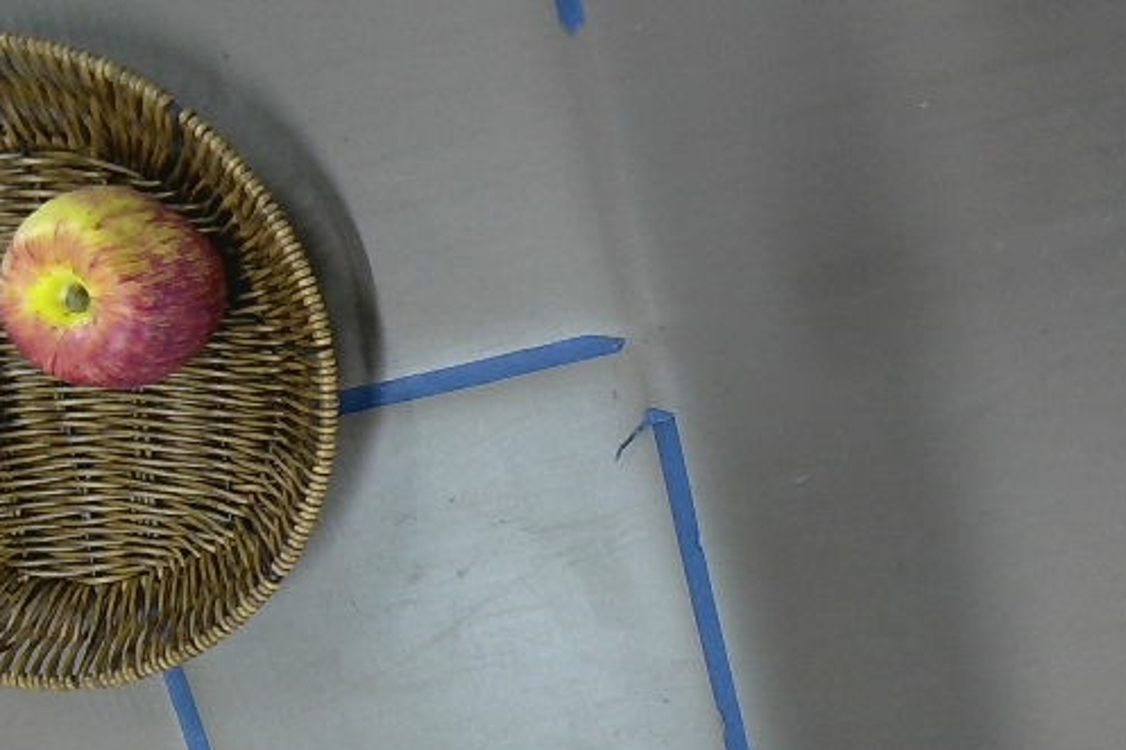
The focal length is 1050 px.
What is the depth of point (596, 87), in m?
0.412
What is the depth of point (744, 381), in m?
0.435
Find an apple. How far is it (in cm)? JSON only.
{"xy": [109, 286], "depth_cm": 35.8}
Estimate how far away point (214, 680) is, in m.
0.465
